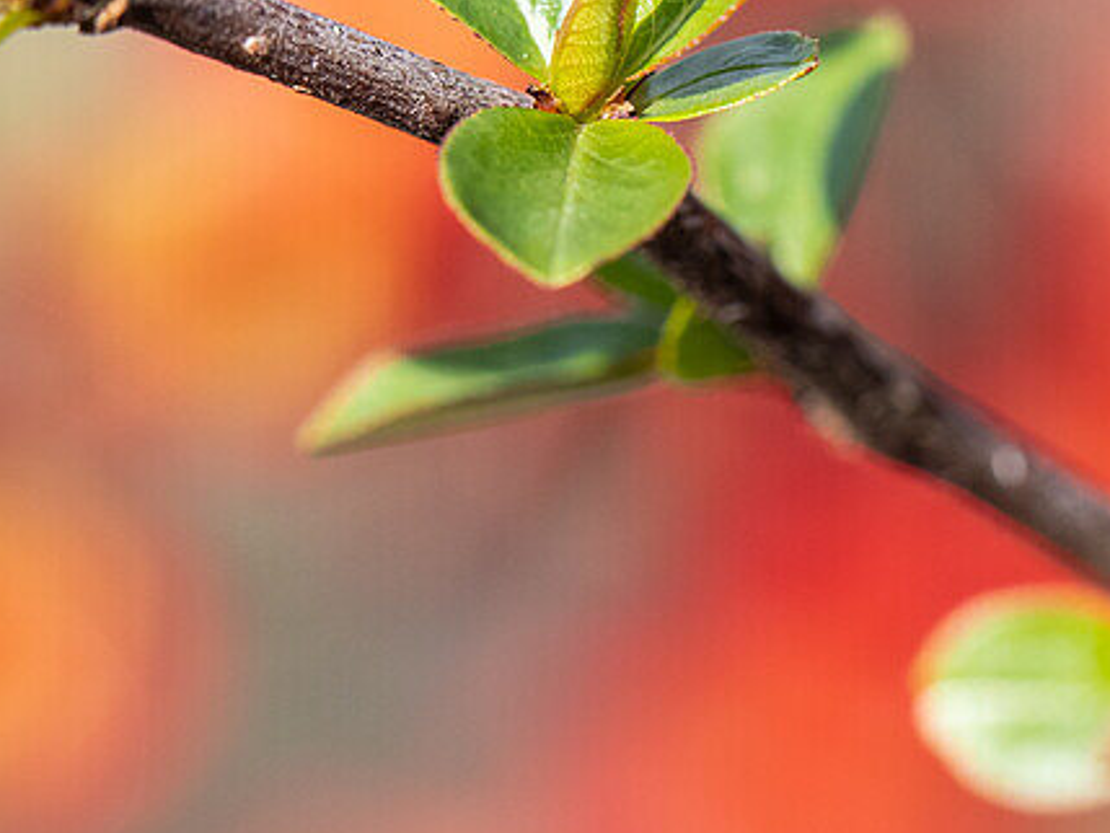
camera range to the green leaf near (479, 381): 11.9 cm
